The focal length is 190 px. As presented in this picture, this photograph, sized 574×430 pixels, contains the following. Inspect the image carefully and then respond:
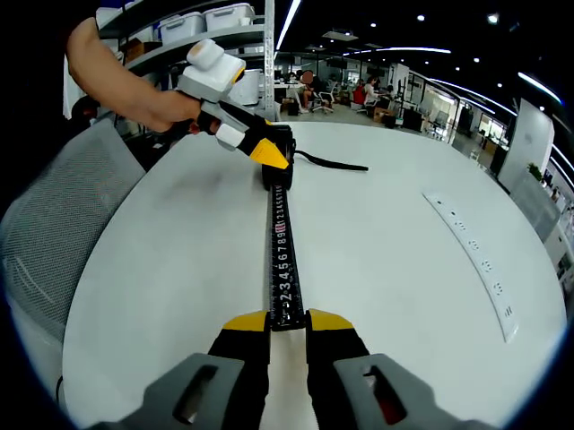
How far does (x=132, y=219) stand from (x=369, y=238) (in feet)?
1.15

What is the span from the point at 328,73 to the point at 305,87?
163.4 cm

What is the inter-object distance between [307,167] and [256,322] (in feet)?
0.96

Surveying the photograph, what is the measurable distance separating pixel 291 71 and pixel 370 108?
2417 millimetres

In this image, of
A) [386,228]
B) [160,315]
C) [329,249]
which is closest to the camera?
[160,315]

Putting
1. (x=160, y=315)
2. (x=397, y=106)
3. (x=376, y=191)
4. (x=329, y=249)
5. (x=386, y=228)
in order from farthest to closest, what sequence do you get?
(x=397, y=106), (x=376, y=191), (x=386, y=228), (x=329, y=249), (x=160, y=315)

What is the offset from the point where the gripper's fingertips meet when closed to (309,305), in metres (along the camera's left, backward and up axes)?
(-0.013, -0.028, -0.011)

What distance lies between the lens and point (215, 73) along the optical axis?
0.523 ft

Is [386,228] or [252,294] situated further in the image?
[386,228]

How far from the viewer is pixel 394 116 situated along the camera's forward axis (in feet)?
11.73

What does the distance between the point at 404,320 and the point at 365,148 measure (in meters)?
0.41

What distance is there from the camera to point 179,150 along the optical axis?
429mm

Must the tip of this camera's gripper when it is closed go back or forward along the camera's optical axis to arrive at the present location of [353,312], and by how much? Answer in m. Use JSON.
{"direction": "forward", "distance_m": 0.021}

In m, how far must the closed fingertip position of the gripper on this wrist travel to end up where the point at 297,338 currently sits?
0.03

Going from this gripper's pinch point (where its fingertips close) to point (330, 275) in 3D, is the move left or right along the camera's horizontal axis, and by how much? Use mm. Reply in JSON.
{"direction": "right", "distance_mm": 35}

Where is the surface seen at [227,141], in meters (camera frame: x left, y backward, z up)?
(0.076, -0.205, 0.097)

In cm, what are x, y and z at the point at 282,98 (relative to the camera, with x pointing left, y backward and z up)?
(18.5, -356.7, 274.3)

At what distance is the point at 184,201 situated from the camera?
10.25 inches

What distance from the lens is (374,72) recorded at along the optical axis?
13.022 feet

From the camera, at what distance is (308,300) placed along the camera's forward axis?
156mm

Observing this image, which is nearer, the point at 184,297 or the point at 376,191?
the point at 184,297

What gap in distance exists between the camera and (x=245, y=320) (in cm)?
8.7

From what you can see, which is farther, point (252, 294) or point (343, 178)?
point (343, 178)

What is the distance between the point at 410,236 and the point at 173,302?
0.924 ft

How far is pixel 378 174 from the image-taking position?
327 millimetres

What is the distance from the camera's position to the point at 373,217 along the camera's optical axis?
23.7cm

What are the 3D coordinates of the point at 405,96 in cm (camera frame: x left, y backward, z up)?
(-324.3, -372.3, 352.8)
